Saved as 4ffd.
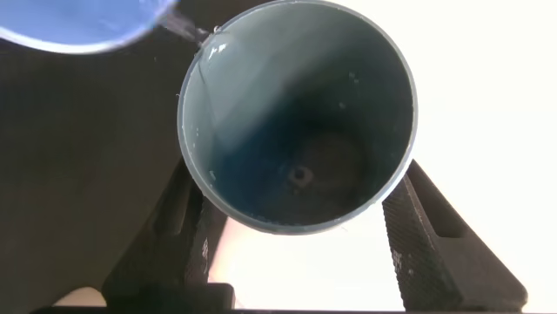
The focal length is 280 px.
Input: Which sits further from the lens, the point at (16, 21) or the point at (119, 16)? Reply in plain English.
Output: Of the point at (119, 16) and the point at (16, 21), the one with the larger depth is the point at (119, 16).
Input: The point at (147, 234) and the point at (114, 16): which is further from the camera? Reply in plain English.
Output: Of the point at (147, 234) and the point at (114, 16), the camera is farther from the point at (114, 16).
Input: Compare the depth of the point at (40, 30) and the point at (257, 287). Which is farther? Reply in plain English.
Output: Between the point at (40, 30) and the point at (257, 287), the object deeper in the scene is the point at (257, 287).
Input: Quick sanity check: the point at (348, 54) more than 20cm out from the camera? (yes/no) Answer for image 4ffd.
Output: no
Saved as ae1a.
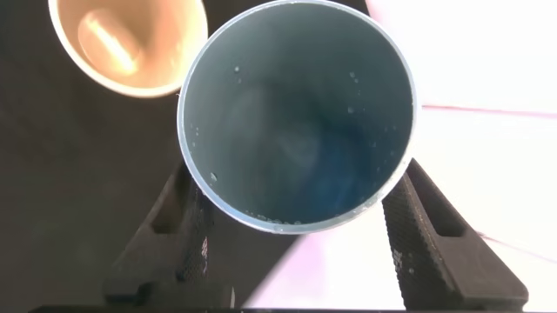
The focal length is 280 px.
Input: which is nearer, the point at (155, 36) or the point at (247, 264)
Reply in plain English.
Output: Measured from the camera, the closer of the point at (155, 36) and the point at (247, 264) is the point at (155, 36).
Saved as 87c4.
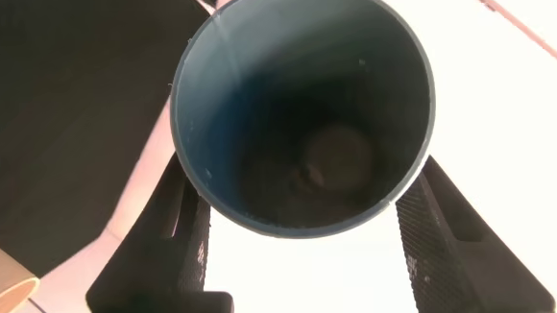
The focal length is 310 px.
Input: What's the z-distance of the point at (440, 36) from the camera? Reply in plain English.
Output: Looking through the camera, the point at (440, 36) is about 41.8cm away.
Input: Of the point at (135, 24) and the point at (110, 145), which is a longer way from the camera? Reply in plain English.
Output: Ranking the point at (135, 24) and the point at (110, 145) by depth, the farther comes out as the point at (110, 145).
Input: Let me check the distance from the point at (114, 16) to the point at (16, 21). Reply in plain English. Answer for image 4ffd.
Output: The Euclidean distance from the point at (114, 16) to the point at (16, 21) measures 3.2cm.
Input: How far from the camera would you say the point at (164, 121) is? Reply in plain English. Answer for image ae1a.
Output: Relative to the camera, the point at (164, 121) sits at a depth of 27.3cm.
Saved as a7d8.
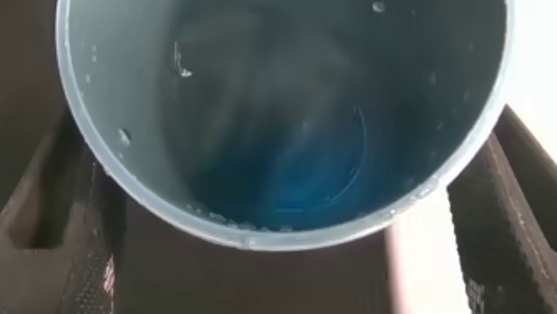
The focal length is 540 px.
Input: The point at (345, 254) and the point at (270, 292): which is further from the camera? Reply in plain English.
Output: Of the point at (345, 254) and the point at (270, 292), the one sitting further away is the point at (345, 254).
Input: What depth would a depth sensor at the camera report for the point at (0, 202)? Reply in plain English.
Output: As far as I can tell, the point at (0, 202) is 27.1cm from the camera.
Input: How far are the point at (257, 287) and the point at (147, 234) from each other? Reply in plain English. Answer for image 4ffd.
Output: The point at (257, 287) and the point at (147, 234) are 36.4cm apart.
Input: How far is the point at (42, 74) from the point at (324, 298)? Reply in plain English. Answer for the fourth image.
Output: The point at (42, 74) and the point at (324, 298) are 33.1cm apart.
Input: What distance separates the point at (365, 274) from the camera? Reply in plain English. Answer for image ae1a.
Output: The depth of the point at (365, 274) is 43.8cm.
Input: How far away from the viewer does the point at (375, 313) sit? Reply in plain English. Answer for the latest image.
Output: The point at (375, 313) sits 57.9cm from the camera.
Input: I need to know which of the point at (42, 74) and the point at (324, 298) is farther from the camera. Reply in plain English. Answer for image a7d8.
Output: Between the point at (324, 298) and the point at (42, 74), the one that lies farther from the camera is the point at (324, 298).
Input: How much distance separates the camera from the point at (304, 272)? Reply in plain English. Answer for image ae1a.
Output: Along the camera's viewing axis, the point at (304, 272) is 42.5cm out.
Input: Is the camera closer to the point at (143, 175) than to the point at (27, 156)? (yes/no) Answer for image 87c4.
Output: no
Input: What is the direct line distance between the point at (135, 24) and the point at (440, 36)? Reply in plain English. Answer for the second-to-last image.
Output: The vector from the point at (135, 24) to the point at (440, 36) has a length of 38.1cm.
